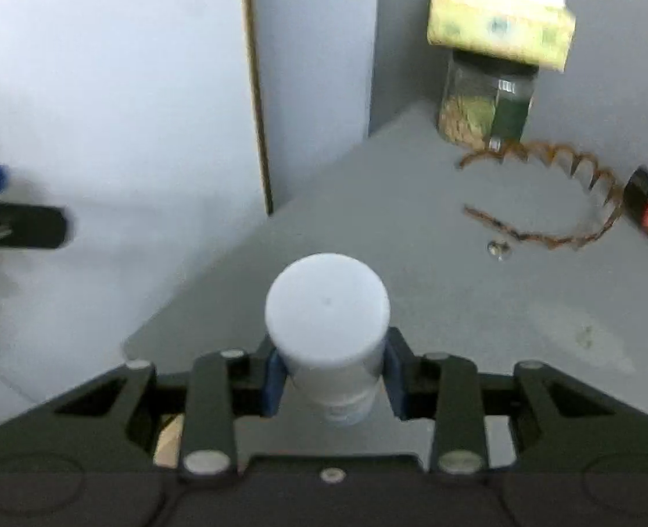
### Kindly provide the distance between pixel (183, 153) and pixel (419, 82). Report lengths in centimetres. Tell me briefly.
The real-world distance between pixel (183, 153) and pixel (419, 82) is approximately 29.6 cm.

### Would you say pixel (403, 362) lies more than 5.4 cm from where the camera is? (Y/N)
Y

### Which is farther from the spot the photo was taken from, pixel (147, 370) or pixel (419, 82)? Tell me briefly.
Of pixel (147, 370) and pixel (419, 82), the more remote from the camera is pixel (419, 82).

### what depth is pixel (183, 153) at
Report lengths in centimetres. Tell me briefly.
Relative to the camera, pixel (183, 153) sits at a depth of 42.2 cm.

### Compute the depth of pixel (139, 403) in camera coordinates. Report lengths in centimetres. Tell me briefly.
In camera coordinates, pixel (139, 403) has a depth of 7.5 cm.

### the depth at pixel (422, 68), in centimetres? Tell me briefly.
Pixel (422, 68) has a depth from the camera of 47.5 cm.

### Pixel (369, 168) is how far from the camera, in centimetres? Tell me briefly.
Relative to the camera, pixel (369, 168) sits at a depth of 42.4 cm.

